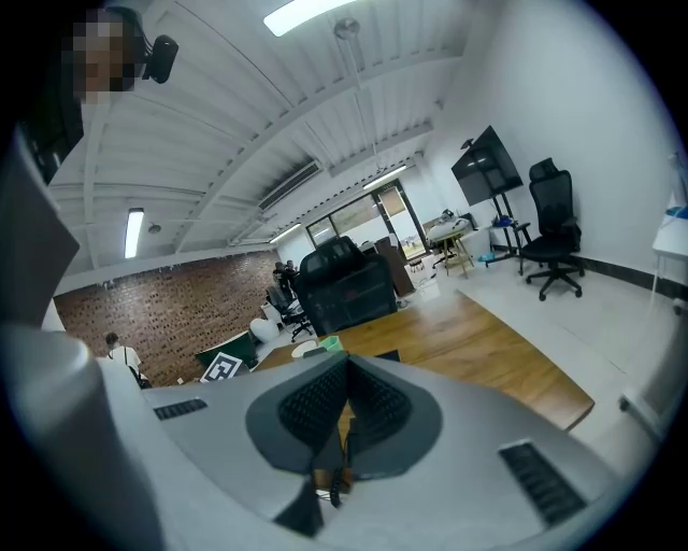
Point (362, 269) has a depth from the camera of 0.72 m.
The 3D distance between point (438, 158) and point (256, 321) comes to 5.36 m.
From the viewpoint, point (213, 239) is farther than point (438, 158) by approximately 0.44 m.
